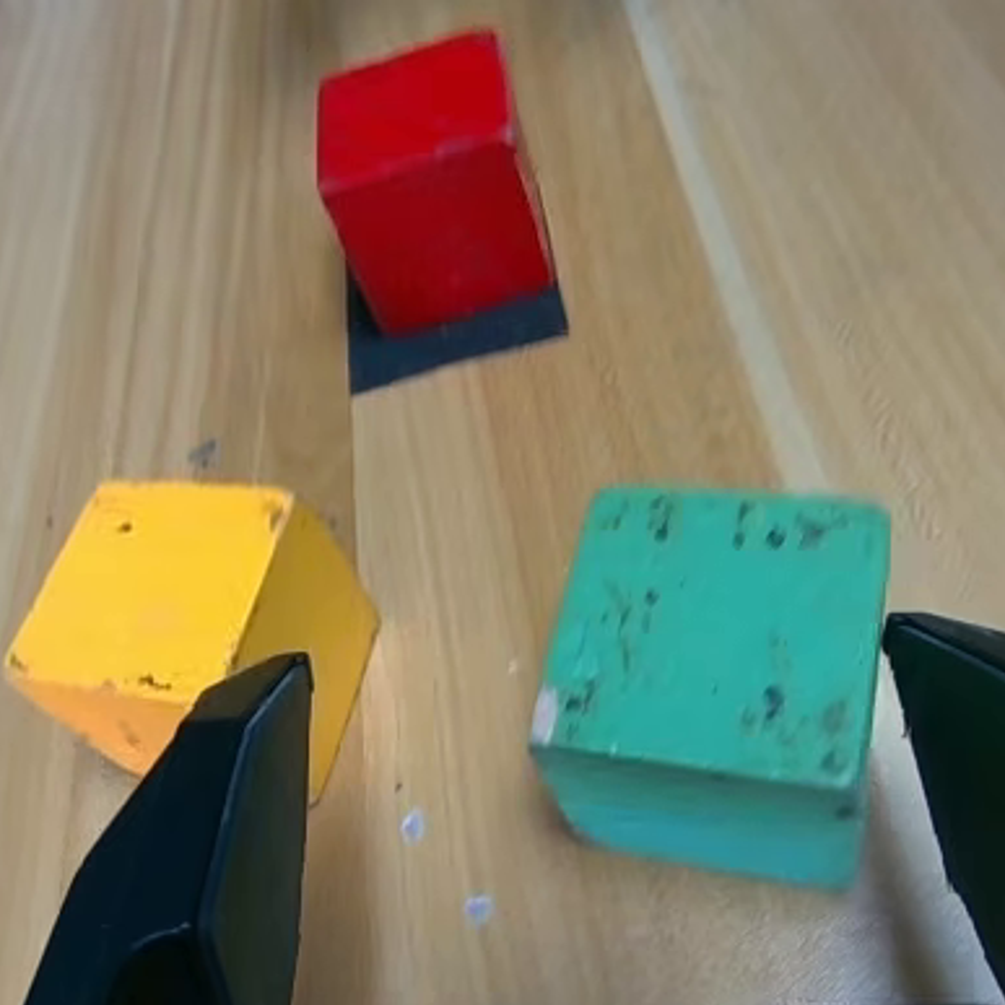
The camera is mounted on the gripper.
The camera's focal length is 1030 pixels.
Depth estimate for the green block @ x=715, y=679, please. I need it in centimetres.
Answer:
~12.3 centimetres
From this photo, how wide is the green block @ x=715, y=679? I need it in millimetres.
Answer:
~39 millimetres
